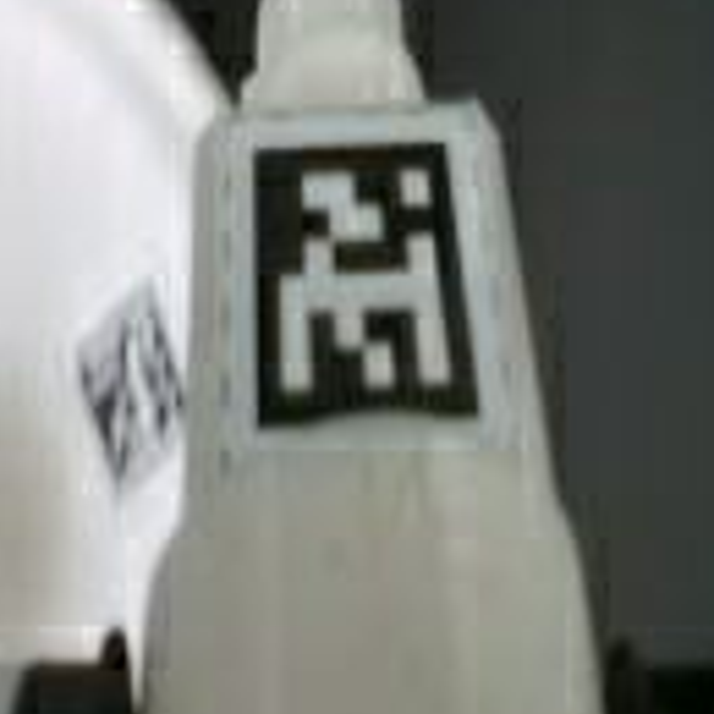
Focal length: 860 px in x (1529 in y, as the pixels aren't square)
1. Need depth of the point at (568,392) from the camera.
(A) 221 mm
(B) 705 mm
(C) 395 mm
A
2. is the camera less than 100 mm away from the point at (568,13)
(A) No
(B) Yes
A
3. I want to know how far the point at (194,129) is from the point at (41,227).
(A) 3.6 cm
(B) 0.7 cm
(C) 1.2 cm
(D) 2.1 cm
A
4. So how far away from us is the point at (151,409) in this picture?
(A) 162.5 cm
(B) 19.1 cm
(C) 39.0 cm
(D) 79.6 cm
B
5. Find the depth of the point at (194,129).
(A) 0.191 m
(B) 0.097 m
A
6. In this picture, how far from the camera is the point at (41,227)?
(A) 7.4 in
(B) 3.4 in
A
